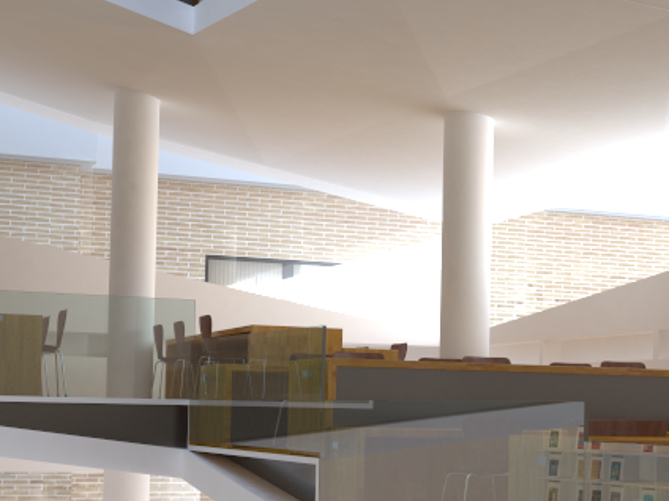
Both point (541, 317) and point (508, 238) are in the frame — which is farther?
point (508, 238)

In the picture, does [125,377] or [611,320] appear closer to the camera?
[125,377]

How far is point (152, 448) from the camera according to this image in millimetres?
10627

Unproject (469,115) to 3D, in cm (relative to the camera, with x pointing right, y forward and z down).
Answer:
(116, 1202, -115)

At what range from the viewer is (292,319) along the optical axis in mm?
15747

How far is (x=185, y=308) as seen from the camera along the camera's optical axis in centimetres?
1080

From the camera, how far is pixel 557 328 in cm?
1397

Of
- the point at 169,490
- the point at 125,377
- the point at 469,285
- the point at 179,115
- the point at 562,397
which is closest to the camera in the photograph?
the point at 562,397

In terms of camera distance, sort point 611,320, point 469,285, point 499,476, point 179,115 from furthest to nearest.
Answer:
point 179,115
point 611,320
point 469,285
point 499,476

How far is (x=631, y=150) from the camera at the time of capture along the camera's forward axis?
12.5 meters

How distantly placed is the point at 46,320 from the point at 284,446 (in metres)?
2.49

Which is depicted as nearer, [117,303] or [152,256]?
[117,303]

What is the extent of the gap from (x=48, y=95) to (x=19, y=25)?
8.46 feet

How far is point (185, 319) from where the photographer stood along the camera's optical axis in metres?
10.8

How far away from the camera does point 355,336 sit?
15968 millimetres

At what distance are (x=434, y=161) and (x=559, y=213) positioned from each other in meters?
1.42

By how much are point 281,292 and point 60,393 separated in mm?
5769

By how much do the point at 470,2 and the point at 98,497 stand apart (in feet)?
26.8

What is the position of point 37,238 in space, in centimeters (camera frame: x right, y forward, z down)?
(-314, 1517, -11)

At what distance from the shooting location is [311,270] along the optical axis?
16.1 m

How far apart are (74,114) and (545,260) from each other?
17.3ft

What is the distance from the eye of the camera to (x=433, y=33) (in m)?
9.82

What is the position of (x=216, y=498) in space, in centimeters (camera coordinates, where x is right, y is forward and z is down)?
(-83, 990, 176)
